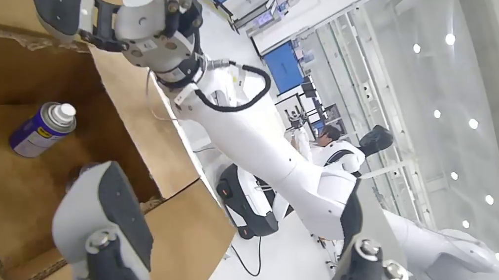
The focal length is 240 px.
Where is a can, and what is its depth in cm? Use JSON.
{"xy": [44, 129], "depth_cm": 28.4}
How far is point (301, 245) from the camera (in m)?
3.707
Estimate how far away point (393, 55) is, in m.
5.623
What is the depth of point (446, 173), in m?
5.798
